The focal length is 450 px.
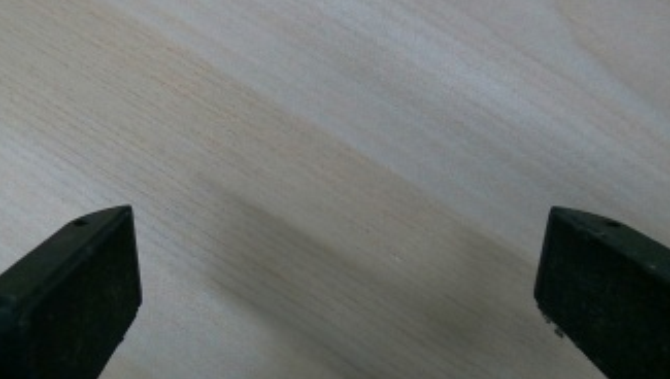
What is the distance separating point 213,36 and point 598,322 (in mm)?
111

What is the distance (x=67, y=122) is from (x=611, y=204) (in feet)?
0.480

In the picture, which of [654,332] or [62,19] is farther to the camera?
[62,19]

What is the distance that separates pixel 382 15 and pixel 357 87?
2.0 cm

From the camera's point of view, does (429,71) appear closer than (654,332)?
No

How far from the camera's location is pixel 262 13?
122mm

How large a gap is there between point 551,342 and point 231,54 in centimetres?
11.2

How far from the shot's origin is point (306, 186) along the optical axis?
119 mm

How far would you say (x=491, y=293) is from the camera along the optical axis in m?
0.116

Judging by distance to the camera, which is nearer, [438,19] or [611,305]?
[611,305]

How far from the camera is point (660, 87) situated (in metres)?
0.118

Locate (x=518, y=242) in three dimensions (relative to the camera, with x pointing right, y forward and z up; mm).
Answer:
(46, 117, -13)

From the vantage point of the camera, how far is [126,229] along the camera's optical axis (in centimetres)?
8.3

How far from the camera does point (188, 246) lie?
11.8 cm

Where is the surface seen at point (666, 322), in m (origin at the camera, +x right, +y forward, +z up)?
(0.047, 0.067, -0.019)

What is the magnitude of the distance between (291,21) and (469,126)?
0.180 ft

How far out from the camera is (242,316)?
11.7 centimetres

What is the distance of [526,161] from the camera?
11.8 cm

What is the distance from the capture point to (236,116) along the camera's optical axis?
120mm

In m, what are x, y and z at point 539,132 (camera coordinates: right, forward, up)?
(0.051, 0.118, 0.014)

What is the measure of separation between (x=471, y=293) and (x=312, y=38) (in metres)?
0.079
